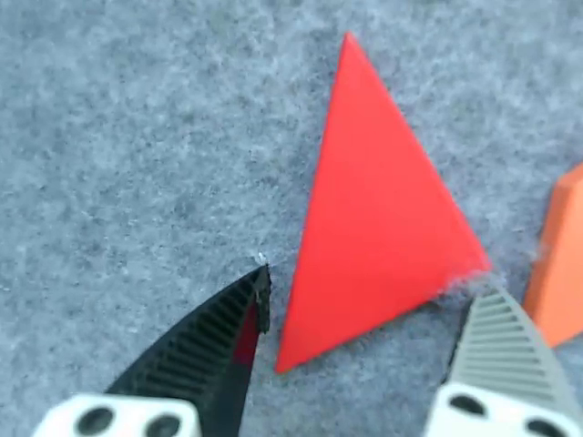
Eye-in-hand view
- Answer this for the image: the point at column 239, row 305 closer to the camera than the point at column 459, row 369?
= No.
- Seen from the camera, which is farther off, the point at column 515, row 343 or the point at column 565, row 416?
= point at column 515, row 343
- Is the point at column 220, row 338 more distant from the camera than 0.045m?
= Yes.
- Could you estimate how far the point at column 500, row 357 is from the camera? (in meters) A rough figure will do. Digits only.
= 0.09
- What's the range from the camera to the point at column 177, row 362? (in meters) A rough figure will do. Digits only.
= 0.09
